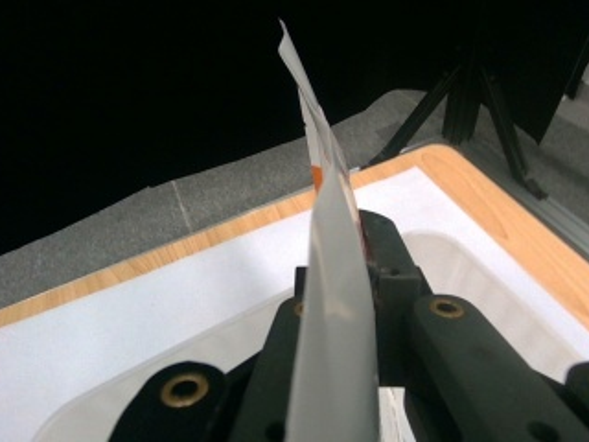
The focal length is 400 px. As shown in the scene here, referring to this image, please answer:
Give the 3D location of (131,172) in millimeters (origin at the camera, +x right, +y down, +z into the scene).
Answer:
(-480, -145, 1212)

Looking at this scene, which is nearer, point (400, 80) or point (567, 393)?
point (567, 393)

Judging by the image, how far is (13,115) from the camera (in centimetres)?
97.6

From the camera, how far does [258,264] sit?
355 mm

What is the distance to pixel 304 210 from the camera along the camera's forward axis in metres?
0.396

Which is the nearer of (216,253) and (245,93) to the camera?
(216,253)

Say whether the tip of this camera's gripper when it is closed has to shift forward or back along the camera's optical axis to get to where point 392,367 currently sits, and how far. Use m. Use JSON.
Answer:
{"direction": "back", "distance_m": 0.035}

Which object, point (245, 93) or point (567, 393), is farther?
point (245, 93)

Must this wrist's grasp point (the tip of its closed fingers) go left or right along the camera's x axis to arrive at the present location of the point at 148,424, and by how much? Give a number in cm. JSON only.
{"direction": "left", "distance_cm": 3.4}

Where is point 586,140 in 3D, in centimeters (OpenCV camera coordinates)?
(101.8, -28.0, 132.9)

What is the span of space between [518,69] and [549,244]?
3.223 ft

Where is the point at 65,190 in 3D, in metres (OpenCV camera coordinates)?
(-0.645, -0.086, 1.164)

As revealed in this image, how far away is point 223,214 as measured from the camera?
1.282 metres

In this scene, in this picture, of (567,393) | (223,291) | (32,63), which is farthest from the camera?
(32,63)

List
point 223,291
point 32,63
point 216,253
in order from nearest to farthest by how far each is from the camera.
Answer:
1. point 223,291
2. point 216,253
3. point 32,63

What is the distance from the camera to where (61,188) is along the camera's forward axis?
1.157m

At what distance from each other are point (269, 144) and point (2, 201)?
0.766 metres

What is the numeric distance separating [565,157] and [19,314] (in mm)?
1513

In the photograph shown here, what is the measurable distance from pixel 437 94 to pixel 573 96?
0.668m

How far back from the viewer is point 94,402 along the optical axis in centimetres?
19.9

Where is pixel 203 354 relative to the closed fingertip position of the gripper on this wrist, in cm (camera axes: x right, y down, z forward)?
(-6.3, 6.4, 10.1)

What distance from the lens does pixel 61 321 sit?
33.9 cm

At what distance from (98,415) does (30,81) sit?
0.987 meters

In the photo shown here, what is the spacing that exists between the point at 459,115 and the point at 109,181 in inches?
44.60

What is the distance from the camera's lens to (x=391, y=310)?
7.7cm

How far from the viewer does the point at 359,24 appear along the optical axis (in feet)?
3.895

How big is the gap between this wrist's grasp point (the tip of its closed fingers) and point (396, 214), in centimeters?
27.0
